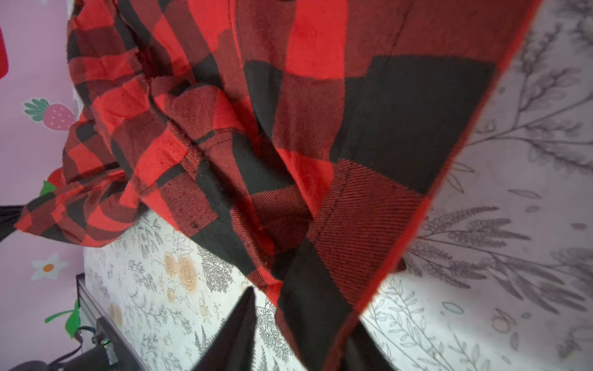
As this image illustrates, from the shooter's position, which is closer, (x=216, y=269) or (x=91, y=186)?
(x=216, y=269)

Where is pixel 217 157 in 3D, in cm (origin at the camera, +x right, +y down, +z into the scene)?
(-5.0, -1.4, 13.6)

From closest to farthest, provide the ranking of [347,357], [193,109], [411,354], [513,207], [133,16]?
[347,357]
[513,207]
[411,354]
[193,109]
[133,16]

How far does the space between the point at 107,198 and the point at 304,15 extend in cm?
27.9

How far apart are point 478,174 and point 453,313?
0.06 metres

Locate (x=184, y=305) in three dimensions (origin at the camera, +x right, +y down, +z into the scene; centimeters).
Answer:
(-13.1, 13.9, 24.7)

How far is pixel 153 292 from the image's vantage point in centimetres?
29.6

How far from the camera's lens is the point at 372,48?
8.9cm

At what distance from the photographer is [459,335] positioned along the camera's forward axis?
3.85 inches

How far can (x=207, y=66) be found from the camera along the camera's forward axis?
0.17 m

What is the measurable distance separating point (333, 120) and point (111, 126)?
19.1 centimetres

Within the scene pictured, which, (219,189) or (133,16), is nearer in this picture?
(219,189)

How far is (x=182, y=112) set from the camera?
0.15 metres

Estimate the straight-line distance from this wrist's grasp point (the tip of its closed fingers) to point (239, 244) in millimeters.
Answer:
47

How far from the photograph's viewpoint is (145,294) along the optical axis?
0.31 meters

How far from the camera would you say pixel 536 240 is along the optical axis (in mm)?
82

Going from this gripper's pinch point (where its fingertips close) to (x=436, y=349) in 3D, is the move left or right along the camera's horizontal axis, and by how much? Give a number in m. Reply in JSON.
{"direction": "right", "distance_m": 0.072}

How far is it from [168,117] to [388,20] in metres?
0.15

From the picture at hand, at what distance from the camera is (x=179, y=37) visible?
17.8cm

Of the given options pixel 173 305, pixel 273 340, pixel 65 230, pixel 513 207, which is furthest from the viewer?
pixel 65 230

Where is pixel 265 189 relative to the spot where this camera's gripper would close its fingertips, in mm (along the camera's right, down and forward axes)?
(-16, -46, 31)

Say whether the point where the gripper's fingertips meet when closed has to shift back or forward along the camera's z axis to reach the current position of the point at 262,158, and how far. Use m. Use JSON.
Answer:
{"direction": "forward", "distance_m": 0.045}

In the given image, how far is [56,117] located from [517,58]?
0.83 m

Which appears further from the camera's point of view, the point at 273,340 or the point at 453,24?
the point at 273,340

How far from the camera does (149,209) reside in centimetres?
28.7

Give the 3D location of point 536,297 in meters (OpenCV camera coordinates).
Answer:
(0.097, 0.044, 0.083)

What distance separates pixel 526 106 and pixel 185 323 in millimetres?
333
